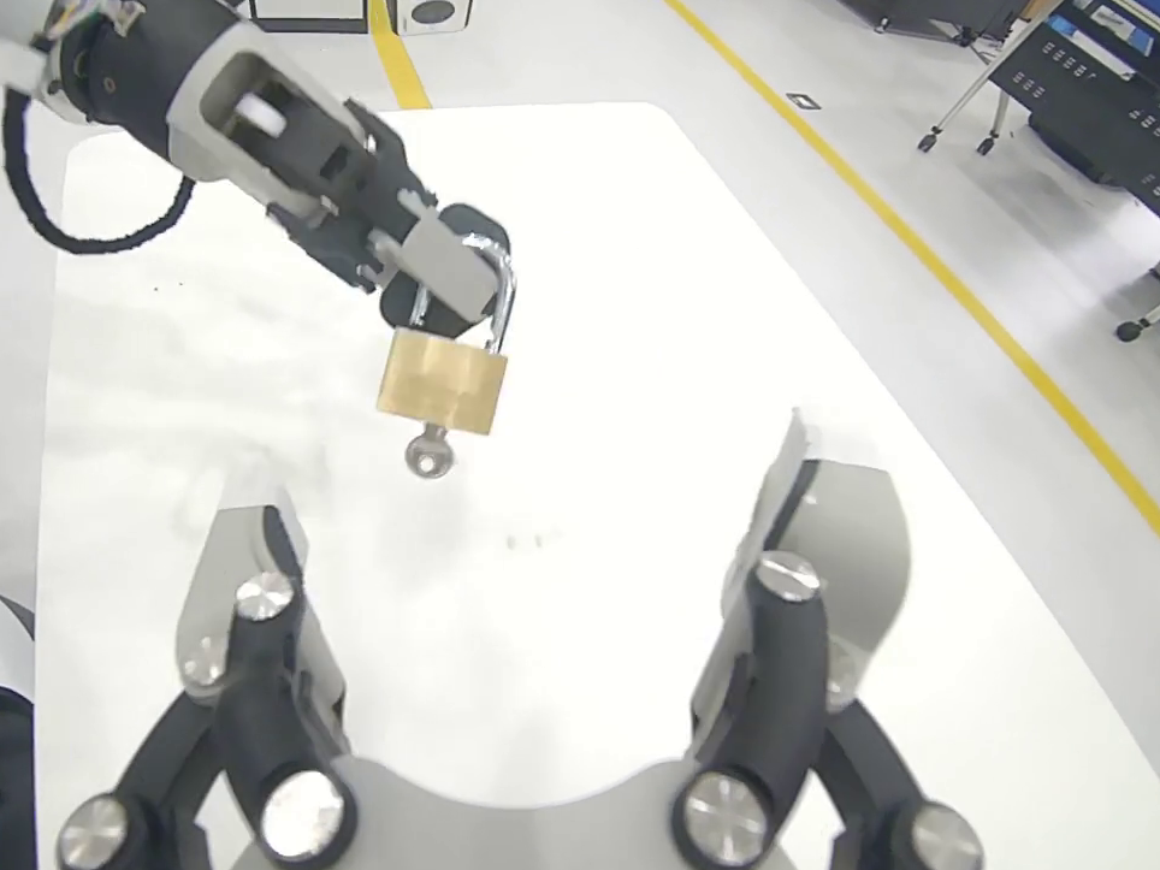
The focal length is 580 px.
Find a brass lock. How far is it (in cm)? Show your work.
Location: (444, 380)
Opposite edges: (392, 342), (504, 371)
Size in the image = √((504 - 392)² + (371 - 342)²) = 116 px
True size ≈ 4.3 cm
Depth = focal length × true size / size in the image = 580 × 4.3 / 116 = 21.5 cm
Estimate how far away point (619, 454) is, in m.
0.39
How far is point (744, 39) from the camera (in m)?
2.81
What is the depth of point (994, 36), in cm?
379.1
